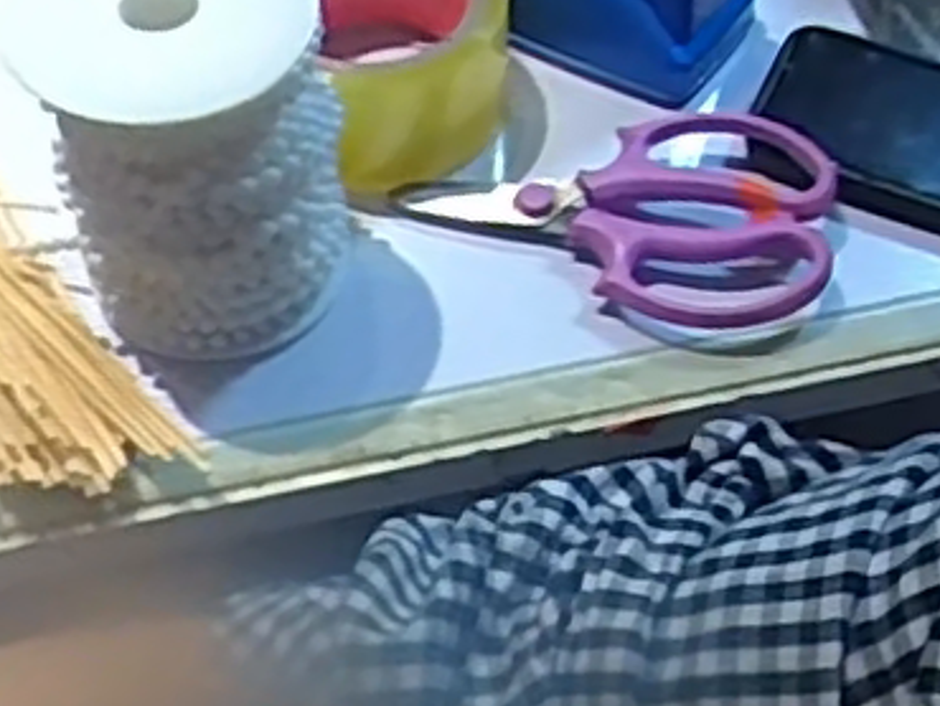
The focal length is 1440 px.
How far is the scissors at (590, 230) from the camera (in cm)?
53.1
